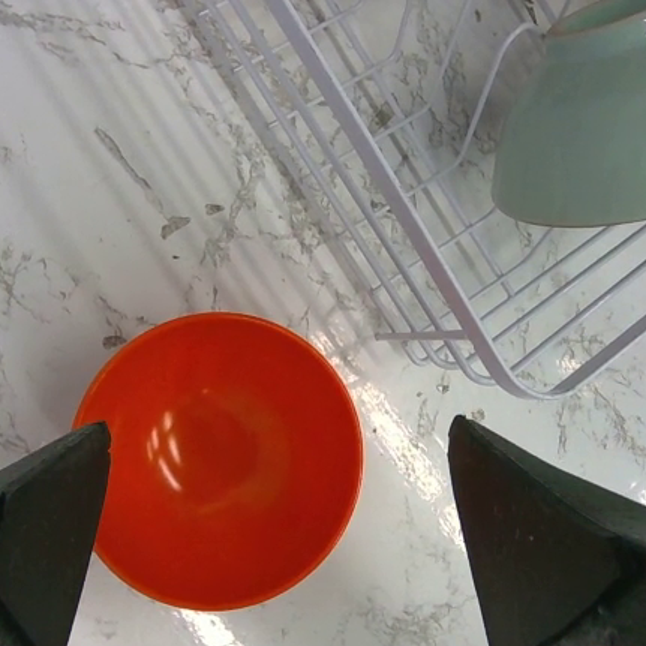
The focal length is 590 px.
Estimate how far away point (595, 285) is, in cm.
33.5
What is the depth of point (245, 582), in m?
0.228
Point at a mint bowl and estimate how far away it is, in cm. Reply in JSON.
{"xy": [621, 135], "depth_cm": 21.1}
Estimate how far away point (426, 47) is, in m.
0.317
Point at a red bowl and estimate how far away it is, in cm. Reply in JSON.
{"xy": [219, 457], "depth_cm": 26.0}
